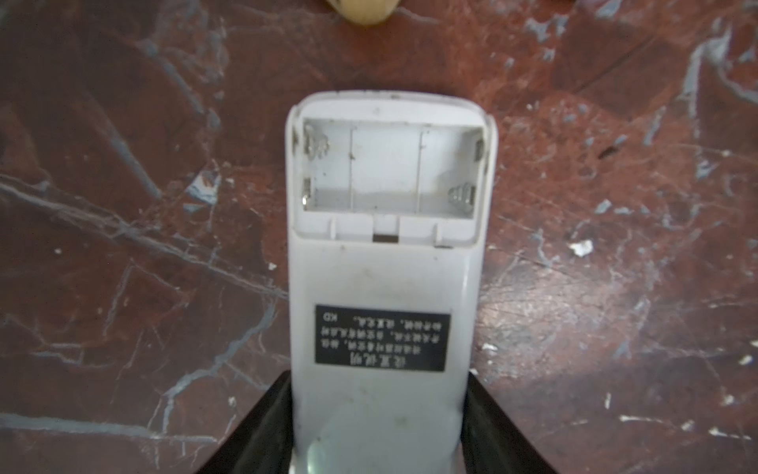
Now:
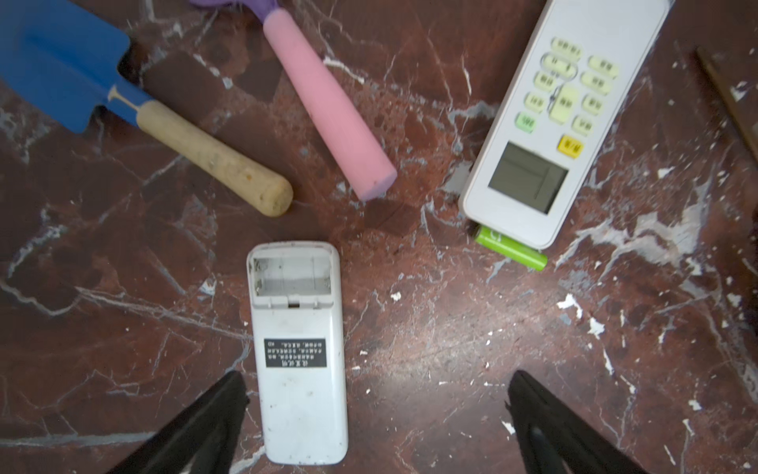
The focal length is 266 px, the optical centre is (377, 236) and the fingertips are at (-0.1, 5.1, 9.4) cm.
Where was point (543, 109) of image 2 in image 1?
out of view
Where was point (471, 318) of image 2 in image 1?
[729, 310]
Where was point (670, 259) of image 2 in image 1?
out of view
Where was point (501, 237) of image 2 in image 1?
out of view
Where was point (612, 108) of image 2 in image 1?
out of view
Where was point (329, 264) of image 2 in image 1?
[477, 150]
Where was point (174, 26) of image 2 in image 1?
out of view
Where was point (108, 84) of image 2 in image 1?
out of view
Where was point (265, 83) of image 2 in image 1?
out of view
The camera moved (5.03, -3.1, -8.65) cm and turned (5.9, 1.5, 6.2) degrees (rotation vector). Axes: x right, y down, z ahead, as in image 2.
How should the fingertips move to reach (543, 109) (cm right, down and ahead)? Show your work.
In image 1: out of view, so can't triangulate
Estimated depth: about 14.1 cm
Right of the camera: about 8.8 cm
Down from the camera: about -6.3 cm
Offset = (right, down, depth) - fingertips = (8.8, -6.3, 14.1) - (-0.1, 5.1, 9.4) = (8.9, -11.4, 4.7) cm
Would closing now pinch that exact spot? no
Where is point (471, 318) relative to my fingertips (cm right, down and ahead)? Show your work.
In image 1: (729, 310)
Lens distortion: small
With the camera's turn undone = (729, 310) rotated by (-5.9, -1.5, -6.2) degrees = (727, 299)
Disparity in x = 727 - 471 = 256 px
Pixels from centre = 727 - 377 = 350 px
Depth = (focal length * move right - pixels from centre * move ahead) / disparity = (266 * 5.03 - 350 * (-8.65)) / 256 = (1337.98 - (-3027.5)) / 256 = 4365.48 / 256 = 17.1 cm
Right of the camera: about 6.0 cm
Down from the camera: about 4.9 cm
Offset = (right, down, depth) - fingertips = (6.0, 4.9, 17.1) - (-0.1, 5.1, 9.4) = (6.1, -0.2, 7.7) cm
Would closing now pinch that exact spot? no
